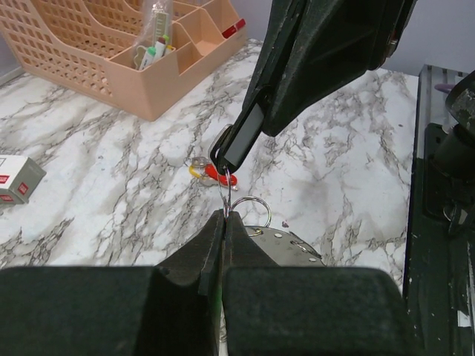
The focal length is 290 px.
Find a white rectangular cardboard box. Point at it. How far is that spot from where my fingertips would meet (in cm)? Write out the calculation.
Where the fingertips would meet: at (226, 218), depth ≈ 14.9 cm
White rectangular cardboard box: at (20, 174), depth ≈ 35.1 cm
Ahead = object depth - fingertip depth = 35.1 - 14.9 = 20.2 cm
Right of the fingertips ≈ -26.2 cm
Down from the fingertips ≈ -2.7 cm
Total distance = √(ahead² + right² + down²) = √(20.2² + (-26.2)² + (-2.7)²) = 33.2 cm
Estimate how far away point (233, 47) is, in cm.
60.9
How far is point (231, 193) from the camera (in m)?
0.38
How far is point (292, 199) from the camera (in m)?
0.38
